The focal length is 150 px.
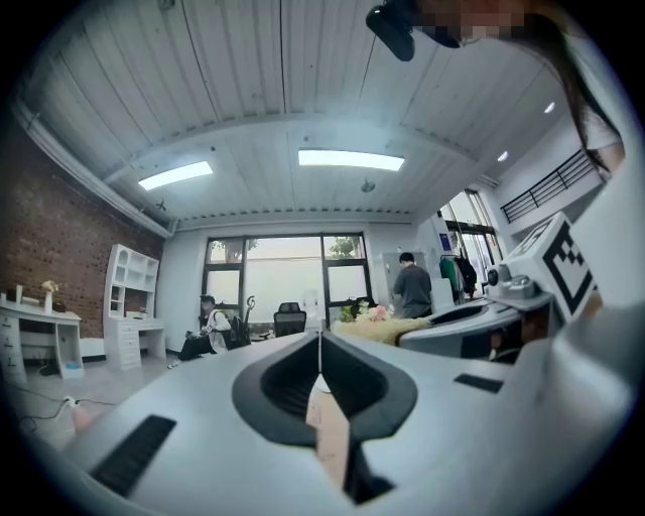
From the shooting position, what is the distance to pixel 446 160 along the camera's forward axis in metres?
1.647

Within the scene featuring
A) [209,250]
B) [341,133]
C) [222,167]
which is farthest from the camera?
[209,250]

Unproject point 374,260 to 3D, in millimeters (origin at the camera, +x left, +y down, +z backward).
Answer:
(-1001, 53, -2700)

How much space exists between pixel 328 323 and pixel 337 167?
100.68 inches

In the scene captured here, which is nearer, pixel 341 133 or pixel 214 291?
pixel 341 133

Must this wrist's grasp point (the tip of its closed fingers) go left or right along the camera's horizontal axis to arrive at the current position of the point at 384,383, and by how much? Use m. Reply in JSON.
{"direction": "right", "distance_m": 0.017}

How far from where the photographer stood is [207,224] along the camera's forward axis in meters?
2.651

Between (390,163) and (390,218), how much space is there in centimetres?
180.6

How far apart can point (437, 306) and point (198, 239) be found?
15.498 feet

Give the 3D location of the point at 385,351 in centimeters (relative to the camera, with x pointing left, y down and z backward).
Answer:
(-3.5, 4.9, -6.9)

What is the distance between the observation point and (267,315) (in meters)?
2.665

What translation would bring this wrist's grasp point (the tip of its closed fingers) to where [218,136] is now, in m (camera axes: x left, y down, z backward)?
(1.008, -1.250, -0.982)

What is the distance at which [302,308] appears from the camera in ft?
7.436

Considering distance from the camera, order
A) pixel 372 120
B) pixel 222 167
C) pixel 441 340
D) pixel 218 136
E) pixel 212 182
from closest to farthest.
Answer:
pixel 441 340, pixel 218 136, pixel 372 120, pixel 222 167, pixel 212 182

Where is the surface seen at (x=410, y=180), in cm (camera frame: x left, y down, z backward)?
(-151.5, -128.4, -216.2)

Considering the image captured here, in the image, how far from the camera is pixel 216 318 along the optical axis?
1.690 metres

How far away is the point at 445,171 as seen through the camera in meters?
1.866

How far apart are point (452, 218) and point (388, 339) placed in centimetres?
507.8

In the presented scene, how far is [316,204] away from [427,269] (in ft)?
7.874

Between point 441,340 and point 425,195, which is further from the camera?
point 425,195

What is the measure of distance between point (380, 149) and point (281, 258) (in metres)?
2.490

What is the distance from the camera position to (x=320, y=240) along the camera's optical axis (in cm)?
313.5

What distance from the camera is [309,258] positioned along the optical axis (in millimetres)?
3035

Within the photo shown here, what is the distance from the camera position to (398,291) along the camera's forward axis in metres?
1.661

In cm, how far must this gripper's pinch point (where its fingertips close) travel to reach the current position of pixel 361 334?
5.2

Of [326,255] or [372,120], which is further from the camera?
[326,255]

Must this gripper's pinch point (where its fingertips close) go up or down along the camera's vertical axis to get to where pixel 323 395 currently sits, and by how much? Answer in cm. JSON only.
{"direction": "down", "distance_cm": 41.9}
